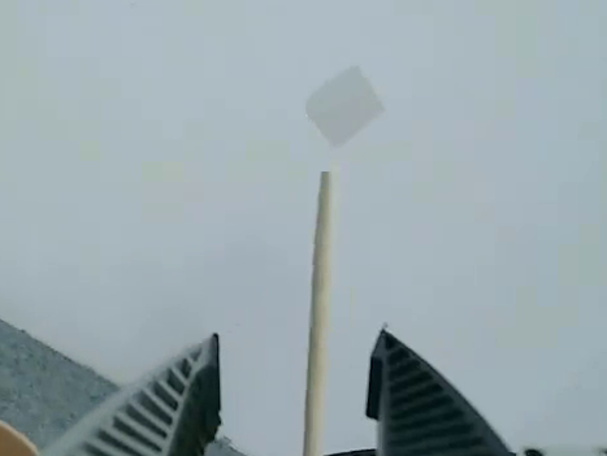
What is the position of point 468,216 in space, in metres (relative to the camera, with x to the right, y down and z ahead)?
(0.131, -0.009, 0.485)

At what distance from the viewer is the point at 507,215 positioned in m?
0.49

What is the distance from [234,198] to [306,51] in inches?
4.91

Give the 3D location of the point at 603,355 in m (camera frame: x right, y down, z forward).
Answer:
(0.256, 0.109, 0.531)

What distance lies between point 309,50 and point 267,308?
0.21 metres

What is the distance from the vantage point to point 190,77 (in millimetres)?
442

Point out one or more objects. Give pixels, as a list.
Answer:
- held chopstick [316,311]

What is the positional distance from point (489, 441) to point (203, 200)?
400 millimetres

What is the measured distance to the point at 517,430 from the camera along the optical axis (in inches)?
21.86

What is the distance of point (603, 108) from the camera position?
0.46 metres

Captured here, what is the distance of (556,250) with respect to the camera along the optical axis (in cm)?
49.7

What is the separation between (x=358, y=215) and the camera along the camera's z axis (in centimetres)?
48.0

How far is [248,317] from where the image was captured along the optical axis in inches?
19.95

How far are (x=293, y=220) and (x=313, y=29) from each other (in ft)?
0.48

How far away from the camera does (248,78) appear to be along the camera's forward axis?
444 mm
